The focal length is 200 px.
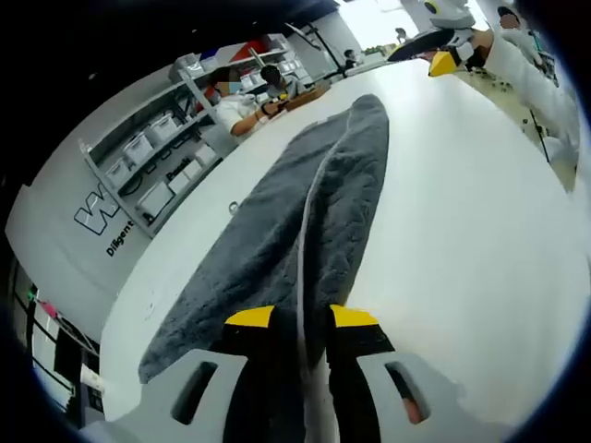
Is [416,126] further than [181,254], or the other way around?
[181,254]

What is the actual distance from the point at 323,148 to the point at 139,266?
0.818 metres

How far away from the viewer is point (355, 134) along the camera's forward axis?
0.944 feet

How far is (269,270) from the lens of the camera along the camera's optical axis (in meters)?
0.185

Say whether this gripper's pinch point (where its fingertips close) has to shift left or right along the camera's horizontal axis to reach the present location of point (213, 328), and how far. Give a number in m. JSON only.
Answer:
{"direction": "left", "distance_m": 0.084}

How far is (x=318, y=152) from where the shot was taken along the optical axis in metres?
0.332

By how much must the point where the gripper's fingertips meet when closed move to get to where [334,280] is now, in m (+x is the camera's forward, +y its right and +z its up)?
(0.014, 0.029, 0.007)

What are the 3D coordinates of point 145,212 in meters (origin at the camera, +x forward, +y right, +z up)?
(1.724, -1.752, 0.103)

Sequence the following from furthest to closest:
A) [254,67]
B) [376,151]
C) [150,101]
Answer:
[254,67] > [150,101] > [376,151]

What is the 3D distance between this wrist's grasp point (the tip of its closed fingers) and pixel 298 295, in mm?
14

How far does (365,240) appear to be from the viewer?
15.6cm

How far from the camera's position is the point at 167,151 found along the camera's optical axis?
6.951ft

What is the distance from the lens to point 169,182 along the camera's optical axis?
2.170m

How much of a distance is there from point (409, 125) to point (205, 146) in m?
2.567

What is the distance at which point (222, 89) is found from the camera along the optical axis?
1249mm

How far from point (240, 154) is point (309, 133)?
475 millimetres

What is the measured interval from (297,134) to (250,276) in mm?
438

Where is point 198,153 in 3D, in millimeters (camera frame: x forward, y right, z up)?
(2153, -1291, 867)

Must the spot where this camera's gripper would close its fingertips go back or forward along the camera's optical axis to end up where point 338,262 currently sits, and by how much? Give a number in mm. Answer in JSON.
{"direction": "forward", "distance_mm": 23}

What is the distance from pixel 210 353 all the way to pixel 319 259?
112 millimetres

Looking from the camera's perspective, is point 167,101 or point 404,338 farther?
point 167,101

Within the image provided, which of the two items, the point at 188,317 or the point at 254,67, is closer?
the point at 188,317

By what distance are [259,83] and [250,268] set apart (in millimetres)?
3459

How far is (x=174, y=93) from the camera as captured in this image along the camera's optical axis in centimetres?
171.8

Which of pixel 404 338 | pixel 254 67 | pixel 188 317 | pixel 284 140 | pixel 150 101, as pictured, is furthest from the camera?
pixel 254 67

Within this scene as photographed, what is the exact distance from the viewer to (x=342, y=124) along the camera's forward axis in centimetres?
39.1

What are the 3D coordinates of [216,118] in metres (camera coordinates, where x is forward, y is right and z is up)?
(2.008, -1.015, 1.263)
